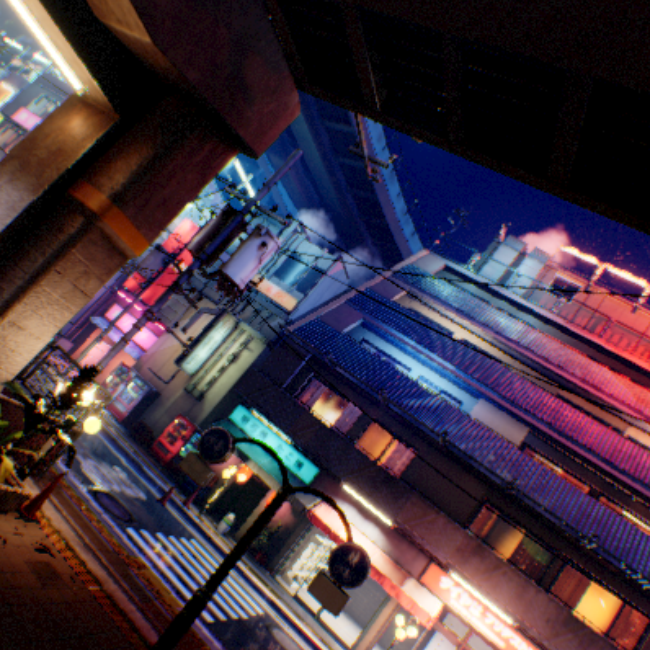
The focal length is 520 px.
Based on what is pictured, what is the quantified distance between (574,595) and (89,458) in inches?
625

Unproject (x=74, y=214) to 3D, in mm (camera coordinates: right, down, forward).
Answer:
(-4444, -1949, 9174)

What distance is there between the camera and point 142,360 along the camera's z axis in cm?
2554

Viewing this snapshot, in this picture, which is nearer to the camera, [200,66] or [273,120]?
[200,66]

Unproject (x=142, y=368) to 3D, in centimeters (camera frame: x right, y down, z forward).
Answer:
(-894, 212, 2533)

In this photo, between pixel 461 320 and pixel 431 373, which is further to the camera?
pixel 461 320

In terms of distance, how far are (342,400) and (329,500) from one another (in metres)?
14.2

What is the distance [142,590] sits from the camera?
9820 millimetres

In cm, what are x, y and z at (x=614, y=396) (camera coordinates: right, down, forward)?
(1185, 292, 2166)

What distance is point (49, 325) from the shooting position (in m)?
9.53

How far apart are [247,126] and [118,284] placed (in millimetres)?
20789

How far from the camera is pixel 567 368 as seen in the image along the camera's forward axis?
74.2ft

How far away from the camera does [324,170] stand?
4321cm

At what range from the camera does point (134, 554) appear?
11.1m

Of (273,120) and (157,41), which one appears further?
(273,120)

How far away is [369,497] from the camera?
58.2ft

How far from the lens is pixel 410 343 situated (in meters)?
22.2

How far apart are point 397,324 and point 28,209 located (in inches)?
647

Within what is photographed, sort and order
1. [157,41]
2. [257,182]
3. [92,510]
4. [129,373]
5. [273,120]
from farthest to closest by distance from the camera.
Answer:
[257,182], [129,373], [92,510], [273,120], [157,41]

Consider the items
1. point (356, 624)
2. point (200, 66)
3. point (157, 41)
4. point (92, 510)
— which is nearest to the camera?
point (157, 41)

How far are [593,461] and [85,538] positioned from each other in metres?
16.7

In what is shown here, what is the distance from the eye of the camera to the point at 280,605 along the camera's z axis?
16.1 m

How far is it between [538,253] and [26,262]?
25098 mm
